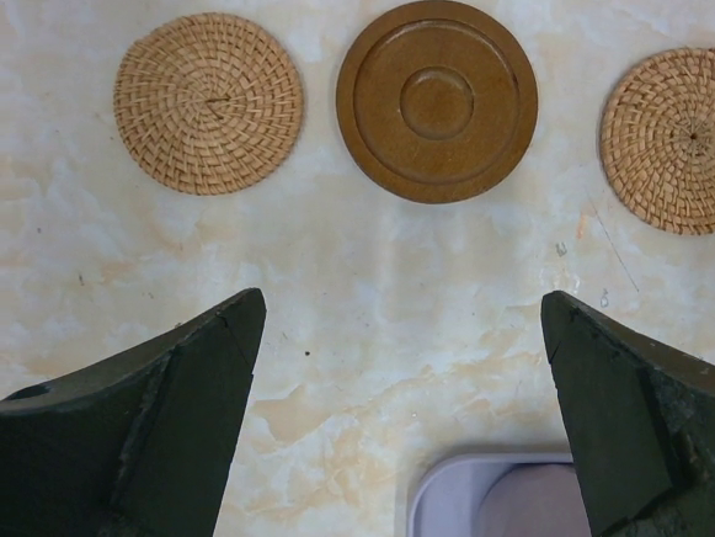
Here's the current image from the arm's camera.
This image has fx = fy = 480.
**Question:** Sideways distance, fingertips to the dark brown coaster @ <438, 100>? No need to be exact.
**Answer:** Just about 2cm to the right.

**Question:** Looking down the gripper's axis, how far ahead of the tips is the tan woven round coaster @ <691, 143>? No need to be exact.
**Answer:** Approx. 14cm.

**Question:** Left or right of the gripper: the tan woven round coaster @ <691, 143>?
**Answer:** That's right.

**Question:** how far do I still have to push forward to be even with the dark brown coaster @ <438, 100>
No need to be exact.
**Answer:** 15cm.

